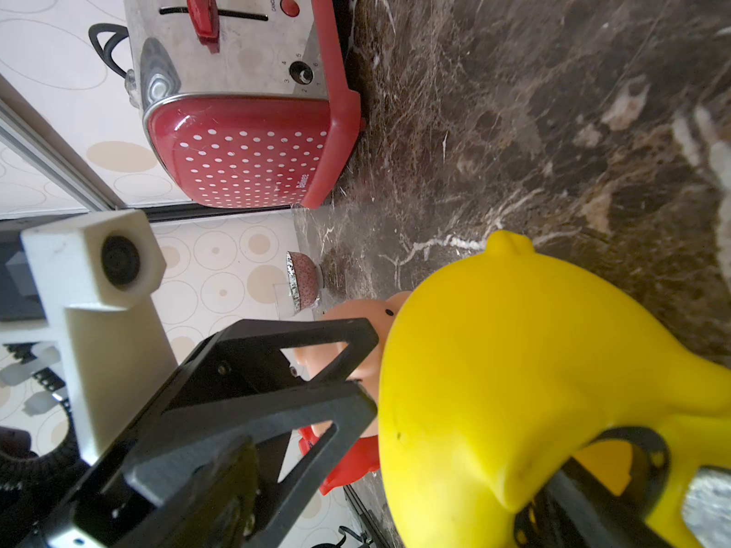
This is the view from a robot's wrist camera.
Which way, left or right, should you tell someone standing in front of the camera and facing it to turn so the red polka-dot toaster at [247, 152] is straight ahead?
Right.

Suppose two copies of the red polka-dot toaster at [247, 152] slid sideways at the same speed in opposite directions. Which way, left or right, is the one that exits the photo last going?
Right.

